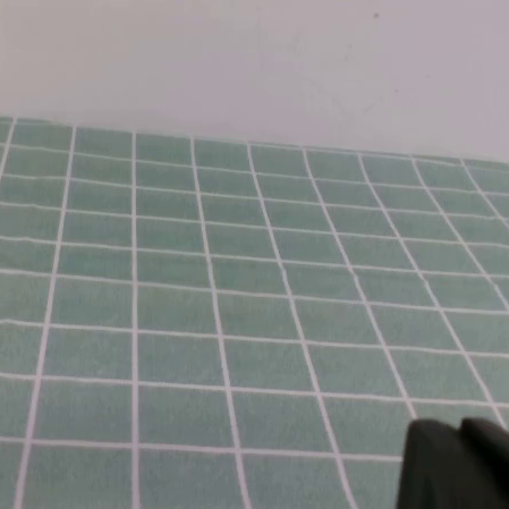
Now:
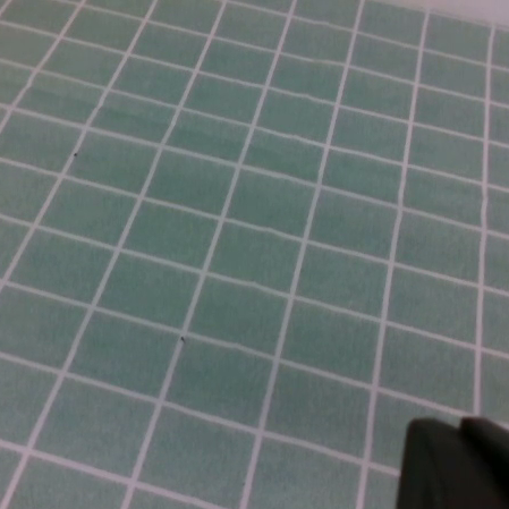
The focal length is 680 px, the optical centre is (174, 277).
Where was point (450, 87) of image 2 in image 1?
[164, 186]
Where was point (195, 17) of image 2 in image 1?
out of view
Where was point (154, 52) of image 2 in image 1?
out of view
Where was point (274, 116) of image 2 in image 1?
[2, 224]
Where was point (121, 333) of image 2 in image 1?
out of view
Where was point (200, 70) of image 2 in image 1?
out of view
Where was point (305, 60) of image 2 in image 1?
[28, 178]
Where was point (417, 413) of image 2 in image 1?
[181, 459]
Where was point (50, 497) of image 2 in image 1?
out of view
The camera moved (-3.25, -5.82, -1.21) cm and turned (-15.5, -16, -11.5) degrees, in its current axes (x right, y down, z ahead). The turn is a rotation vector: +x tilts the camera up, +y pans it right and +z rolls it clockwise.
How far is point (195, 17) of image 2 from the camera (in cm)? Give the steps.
In image 1: out of view, so can't triangulate
Depth ≈ 48.9 cm
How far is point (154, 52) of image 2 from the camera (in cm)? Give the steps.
In image 1: out of view, so can't triangulate
Depth ≈ 46.1 cm
